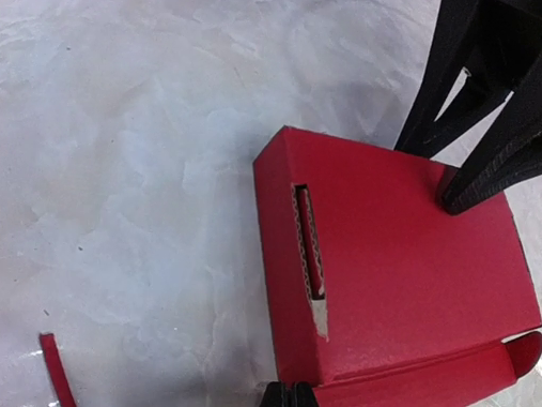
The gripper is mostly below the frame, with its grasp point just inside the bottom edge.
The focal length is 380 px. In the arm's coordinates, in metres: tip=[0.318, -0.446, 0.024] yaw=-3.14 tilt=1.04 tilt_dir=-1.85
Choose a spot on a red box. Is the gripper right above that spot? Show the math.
Red box: pixel (399, 298)
Going straight down, the gripper lands at: (267, 396)
Gap right in the picture ≈ 0.033 m
Gap up in the picture ≈ 0.028 m
Picture right, in the arm's axes = (cos(yaw), sin(yaw)) = (cos(-3.14), sin(-3.14)) = (-1.000, -0.002)
Picture up, in the arm's axes = (-sin(yaw), cos(yaw)) = (0.002, -1.000)
Move = gap right * picture right + gap up * picture up = 0.033 * (-1.000, -0.002) + 0.028 * (0.002, -1.000) = (-0.033, -0.028) m
Goal = tip + move = (0.318, -0.446) + (-0.033, -0.028) = (0.285, -0.474) m
Distance to move = sqrt((-0.033)^2 + (-0.028)^2) = 0.043 m
Lined up (within 0.02 m)? 0.043 >= 0.02, so no
